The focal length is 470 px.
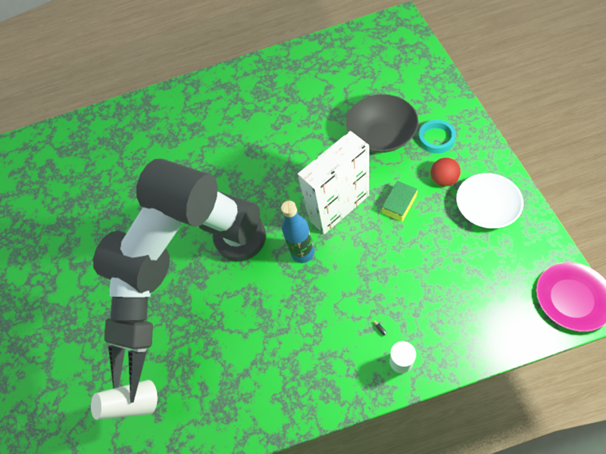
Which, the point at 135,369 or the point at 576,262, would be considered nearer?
the point at 135,369

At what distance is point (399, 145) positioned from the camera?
127.6cm

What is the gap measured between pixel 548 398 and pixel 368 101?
1213 mm

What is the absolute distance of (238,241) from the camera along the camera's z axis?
1092 millimetres

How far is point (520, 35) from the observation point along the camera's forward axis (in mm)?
2439

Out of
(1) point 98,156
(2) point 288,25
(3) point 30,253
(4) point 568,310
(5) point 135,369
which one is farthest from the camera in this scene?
(2) point 288,25

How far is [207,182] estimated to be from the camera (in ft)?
2.872

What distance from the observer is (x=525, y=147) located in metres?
2.128

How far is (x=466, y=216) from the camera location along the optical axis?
3.709ft

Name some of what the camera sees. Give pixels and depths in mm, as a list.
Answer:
- bottle (297, 234): 1046 mm
- bowl (382, 122): 1340 mm

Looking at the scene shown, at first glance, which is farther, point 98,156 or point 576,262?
point 98,156

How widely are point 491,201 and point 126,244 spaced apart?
862 mm

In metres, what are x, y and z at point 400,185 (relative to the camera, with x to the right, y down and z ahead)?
(0.248, -0.105, 1.202)

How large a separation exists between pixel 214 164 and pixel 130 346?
2.003 feet

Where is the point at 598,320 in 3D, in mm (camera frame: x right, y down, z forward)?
(632, 200, 1012)

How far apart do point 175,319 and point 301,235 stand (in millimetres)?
384

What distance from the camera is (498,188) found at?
1183 millimetres

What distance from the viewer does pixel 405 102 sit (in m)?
1.296
